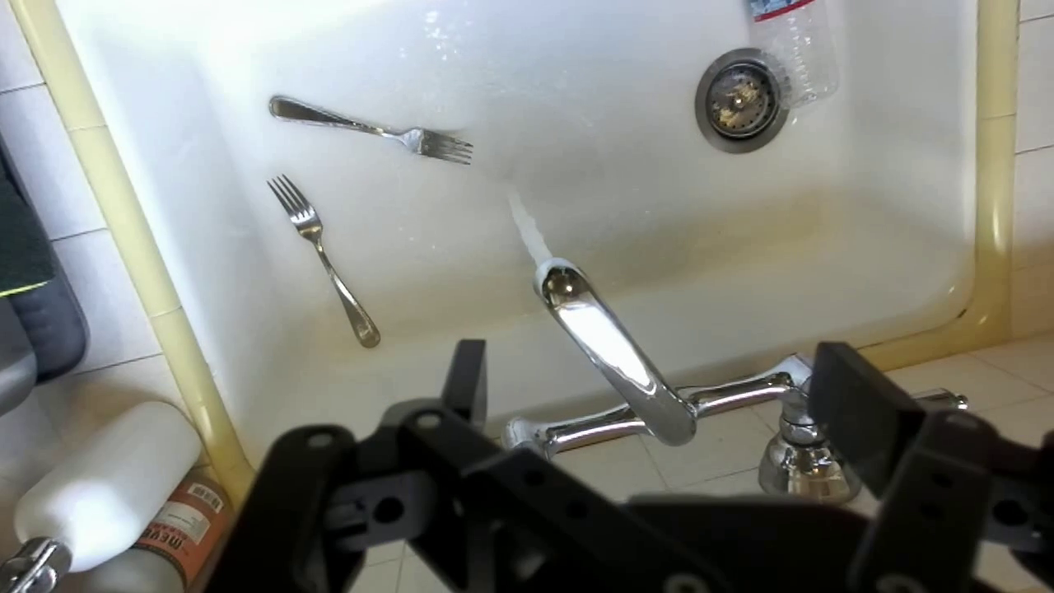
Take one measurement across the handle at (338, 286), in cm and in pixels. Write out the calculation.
True size ≈ 12.9 cm
Opposite edges: (316, 249), (375, 346)
Size in pixels = sqrt((375 - 316)^2 + (346 - 249)^2) = 114 px
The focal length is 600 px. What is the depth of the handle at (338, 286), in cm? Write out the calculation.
Depth = focal length * true size / size in pixels = 600 * 12.9 / 114 = 67.9 cm
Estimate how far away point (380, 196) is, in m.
0.67
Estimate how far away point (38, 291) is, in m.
0.44
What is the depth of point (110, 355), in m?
0.50
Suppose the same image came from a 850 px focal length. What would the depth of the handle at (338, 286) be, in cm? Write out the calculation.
Depth = focal length * true size / size in pixels = 850 * 12.9 / 114 = 96.2 cm
